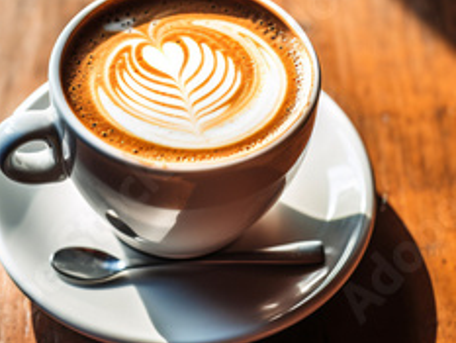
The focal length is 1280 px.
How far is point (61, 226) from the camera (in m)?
0.49
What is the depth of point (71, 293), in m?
0.46
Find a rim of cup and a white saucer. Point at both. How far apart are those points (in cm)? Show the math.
Rim of cup: at (165, 163), depth: about 44.8 cm
White saucer: at (181, 289), depth: about 46.6 cm
Difference across the image: about 4.7 cm
Depth difference = 46.6 - 44.8 = 1.8 cm
Total distance = sqrt(difference across the image^2 + depth difference^2) = sqrt(4.7^2 + 1.8^2) = 5.0 cm
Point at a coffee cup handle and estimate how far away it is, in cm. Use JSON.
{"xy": [30, 159], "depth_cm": 47.7}
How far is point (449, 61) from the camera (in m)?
0.57
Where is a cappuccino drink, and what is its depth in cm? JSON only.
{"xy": [186, 73], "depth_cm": 48.8}
